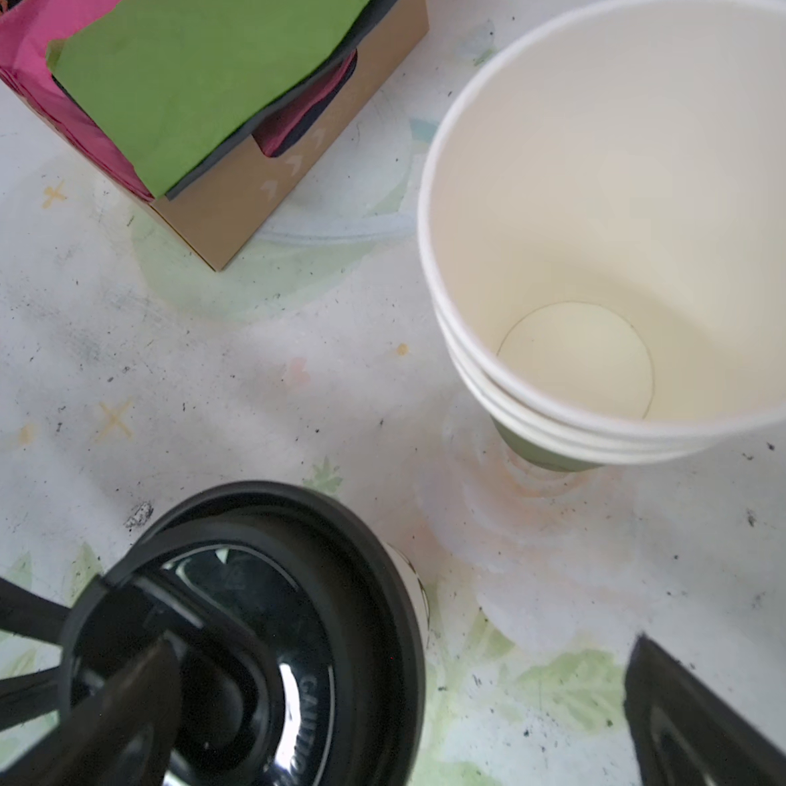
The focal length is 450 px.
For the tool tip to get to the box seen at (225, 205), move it 0.096m left, 0.069m up and 0.213m forward.
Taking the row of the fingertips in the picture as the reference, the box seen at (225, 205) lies above it.
